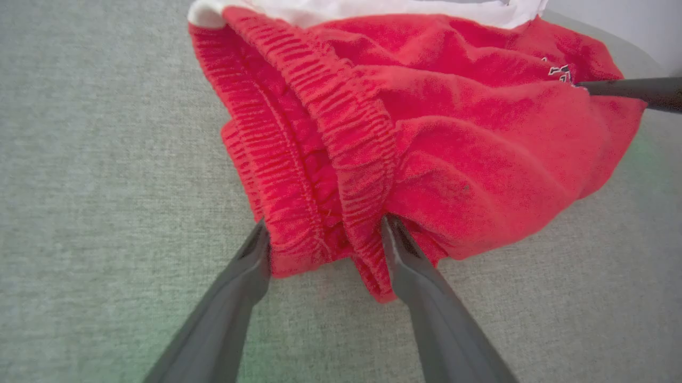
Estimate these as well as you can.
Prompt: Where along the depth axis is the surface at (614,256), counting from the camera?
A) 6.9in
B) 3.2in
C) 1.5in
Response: A) 6.9in

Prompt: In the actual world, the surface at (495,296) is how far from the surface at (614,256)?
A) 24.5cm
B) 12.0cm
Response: B) 12.0cm

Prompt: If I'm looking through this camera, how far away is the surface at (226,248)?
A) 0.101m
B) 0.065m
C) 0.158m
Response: A) 0.101m

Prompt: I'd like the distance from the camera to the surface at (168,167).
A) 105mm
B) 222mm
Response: A) 105mm

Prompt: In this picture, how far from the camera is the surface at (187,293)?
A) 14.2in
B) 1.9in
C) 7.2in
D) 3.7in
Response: D) 3.7in

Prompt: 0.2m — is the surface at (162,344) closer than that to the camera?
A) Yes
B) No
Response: A) Yes

